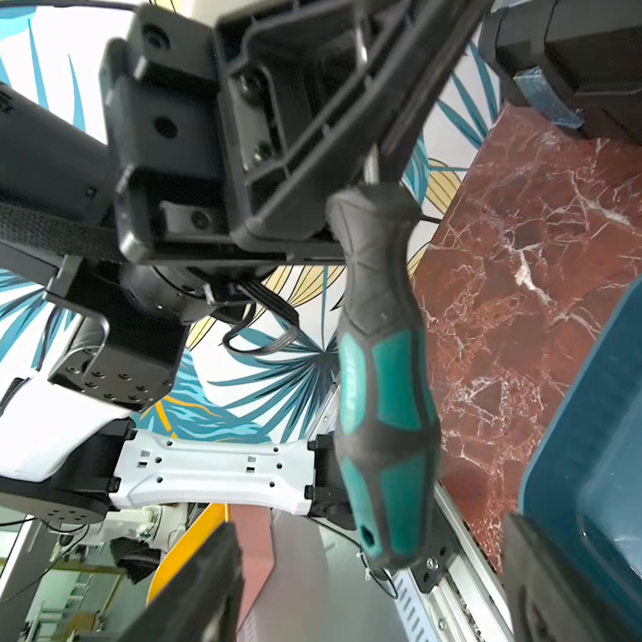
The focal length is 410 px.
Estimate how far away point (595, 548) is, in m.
0.32
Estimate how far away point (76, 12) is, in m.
0.48
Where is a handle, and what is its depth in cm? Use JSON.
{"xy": [383, 389], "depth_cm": 10.2}
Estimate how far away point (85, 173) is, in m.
0.17
